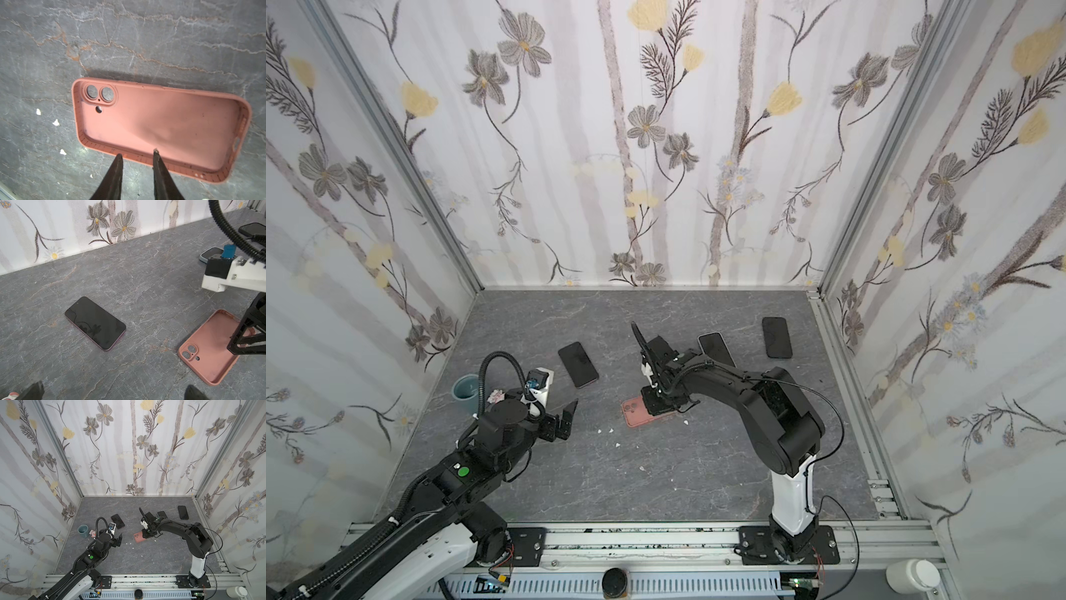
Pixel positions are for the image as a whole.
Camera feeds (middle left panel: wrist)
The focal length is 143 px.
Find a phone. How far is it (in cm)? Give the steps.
Pixel: (94, 323)
Opposite edges: (85, 333), (105, 310)
Apparent size = √((105 − 85)² + (333 − 310)²) = 30 px
True size ≈ 6.9 cm
Distance from the camera = focal length × true size / apparent size = 143 × 6.9 / 30 = 32.9 cm
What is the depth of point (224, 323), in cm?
29.7
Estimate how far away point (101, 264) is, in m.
0.467
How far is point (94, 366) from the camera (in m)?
0.275
